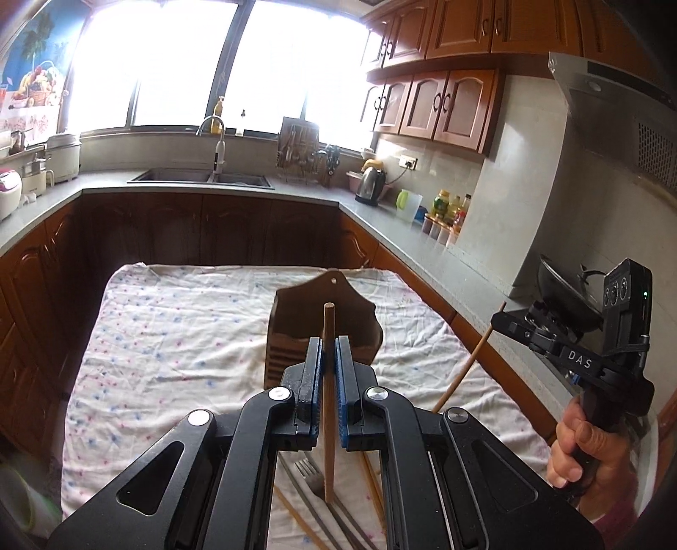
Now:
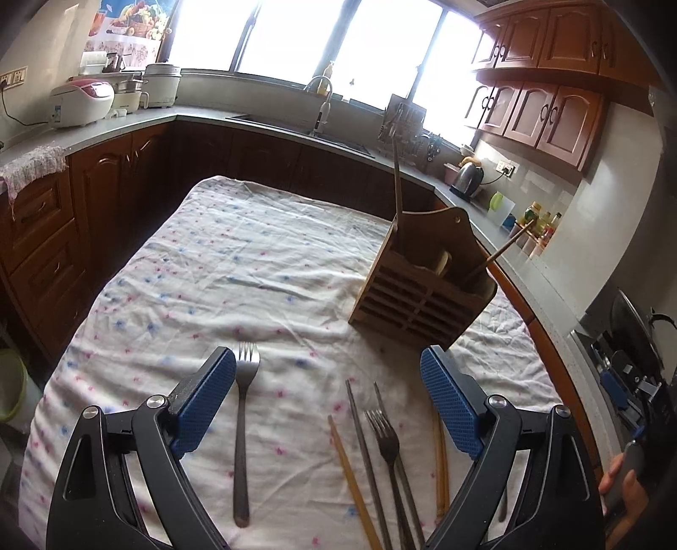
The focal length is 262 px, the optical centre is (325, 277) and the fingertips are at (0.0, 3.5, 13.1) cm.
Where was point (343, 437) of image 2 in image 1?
[281, 488]
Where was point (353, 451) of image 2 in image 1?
[292, 496]
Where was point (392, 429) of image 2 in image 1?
[319, 471]
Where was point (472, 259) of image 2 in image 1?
[358, 309]
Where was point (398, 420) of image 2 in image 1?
[323, 462]
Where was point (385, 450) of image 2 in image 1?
[316, 490]
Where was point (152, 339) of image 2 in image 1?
[119, 448]
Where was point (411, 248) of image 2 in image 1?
[295, 321]
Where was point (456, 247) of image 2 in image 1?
[340, 303]
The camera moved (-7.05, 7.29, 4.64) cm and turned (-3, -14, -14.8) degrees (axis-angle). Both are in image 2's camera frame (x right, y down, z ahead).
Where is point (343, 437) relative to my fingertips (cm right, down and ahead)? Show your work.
Match in image 1: (281, 488)
Lens distortion: too large to triangulate
Estimated depth ≈ 21.3 cm
Right of the camera ≈ 1.7 cm
Down from the camera ≈ 15.1 cm
Offset = (right, down, depth) - fingertips = (1.7, 15.1, 21.3) - (0.0, 3.5, 13.1) = (1.7, 11.6, 8.2) cm
Between the fingers? no
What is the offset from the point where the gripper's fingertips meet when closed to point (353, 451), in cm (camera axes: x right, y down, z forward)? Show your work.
Match in image 1: (292, 496)
Lens distortion: too large to triangulate
Estimated depth ≈ 20.4 cm
Right of the camera ≈ 2.6 cm
Down from the camera ≈ 16.2 cm
Offset = (right, down, depth) - fingertips = (2.6, 16.2, 20.4) - (0.0, 3.5, 13.1) = (2.6, 12.7, 7.3) cm
Between the fingers? no
